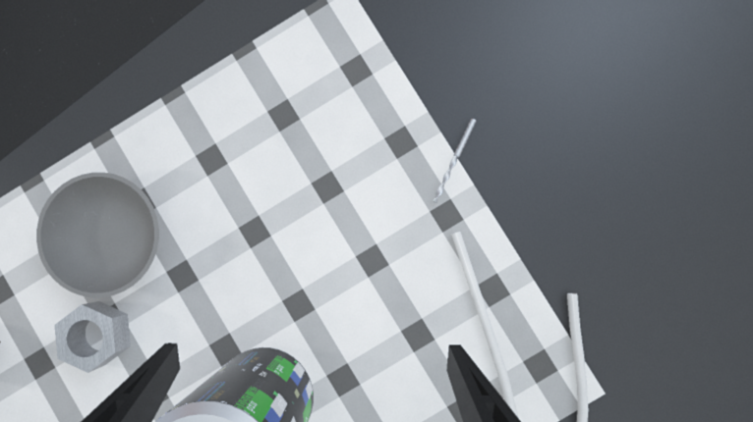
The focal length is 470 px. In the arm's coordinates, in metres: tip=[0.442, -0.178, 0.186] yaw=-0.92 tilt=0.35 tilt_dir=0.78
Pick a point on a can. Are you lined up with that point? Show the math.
Can: pixel (235, 419)
Going straight down, the gripper lands at: (341, 300)
Error right in the image ≈ -0.038 m
Error up in the image ≈ -0.037 m
Image right, in the arm's axes = (cos(yaw), sin(yaw)) = (cos(-0.92), sin(-0.92)) = (0.606, -0.796)
Image up, in the arm's axes = (-sin(yaw), cos(yaw)) = (0.796, 0.606)
Move = error right · image right + error up · image up = -0.038 · (0.606, -0.796) + (-0.037) · (0.796, 0.606) = (-0.052, 0.008) m
Goal = tip + move = (0.442, -0.178) + (-0.052, 0.008) = (0.390, -0.170) m
Length of the move = √((-0.052)² + 0.008²) = 0.053 m
Lined up (within 0.02 m)? 0.053 ≥ 0.02, so no
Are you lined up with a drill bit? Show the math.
Drill bit: pixel (455, 157)
Going straight down, the gripper lands at: (341, 300)
Error right in the image ≈ 0.075 m
Error up in the image ≈ 0.097 m
Image right, in the arm's axes = (cos(yaw), sin(yaw)) = (cos(-0.92), sin(-0.92)) = (0.606, -0.796)
Image up, in the arm's axes = (-sin(yaw), cos(yaw)) = (0.796, 0.606)
Move = error right · image right + error up · image up = 0.075 · (0.606, -0.796) + 0.097 · (0.796, 0.606) = (0.123, -0.001) m
Goal = tip + move = (0.442, -0.178) + (0.123, -0.001) = (0.565, -0.179) m
Length of the move = √(0.123² + (-0.001)²) = 0.123 m
Lined up (within 0.02 m)? 0.123 ≥ 0.02, so no
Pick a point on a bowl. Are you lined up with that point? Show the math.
Bowl: pixel (97, 235)
Going straight down, the gripper lands at: (341, 300)
Error right in the image ≈ -0.168 m
Error up in the image ≈ 0.044 m
Image right, in the arm's axes = (cos(yaw), sin(yaw)) = (cos(-0.92), sin(-0.92)) = (0.606, -0.796)
Image up, in the arm's axes = (-sin(yaw), cos(yaw)) = (0.796, 0.606)
Move = error right · image right + error up · image up = -0.168 · (0.606, -0.796) + 0.044 · (0.796, 0.606) = (-0.067, 0.160) m
Goal = tip + move = (0.442, -0.178) + (-0.067, 0.160) = (0.375, -0.018) m
Length of the move = √((-0.067)² + 0.160²) = 0.173 m
Lined up (within 0.02 m)? 0.173 ≥ 0.02, so no
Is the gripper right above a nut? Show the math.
Nut: pixel (78, 342)
Going straight down, the gripper lands at: (341, 300)
Error right in the image ≈ -0.177 m
Error up in the image ≈ -0.029 m
Image right, in the arm's axes = (cos(yaw), sin(yaw)) = (cos(-0.92), sin(-0.92)) = (0.606, -0.796)
Image up, in the arm's axes = (-sin(yaw), cos(yaw)) = (0.796, 0.606)
Move = error right · image right + error up · image up = -0.177 · (0.606, -0.796) + (-0.029) · (0.796, 0.606) = (-0.130, 0.123) m
Goal = tip + move = (0.442, -0.178) + (-0.130, 0.123) = (0.312, -0.055) m
Length of the move = √((-0.130)² + 0.123²) = 0.179 m
Lined up (within 0.02 m)? 0.179 ≥ 0.02, so no
